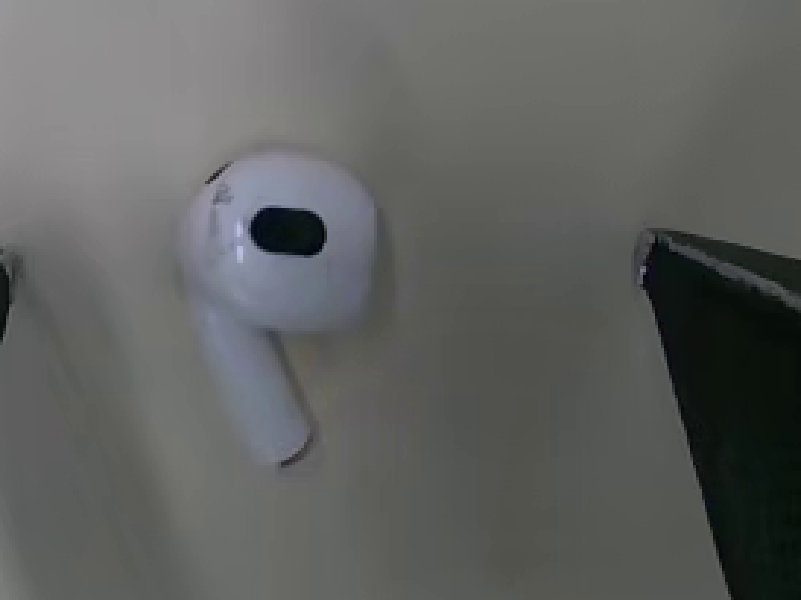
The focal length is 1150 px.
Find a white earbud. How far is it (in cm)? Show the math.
Pixel: (276, 247)
Edges: (194, 308), (363, 308)
Size in pixels = 363 - 194 = 169 px
True size ≈ 1.5 cm
Distance = focal length * true size / size in pixels = 1150 * 1.5 / 169 = 10.2 cm
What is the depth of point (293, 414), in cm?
10.4
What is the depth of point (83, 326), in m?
0.105
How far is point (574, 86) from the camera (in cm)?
9.5
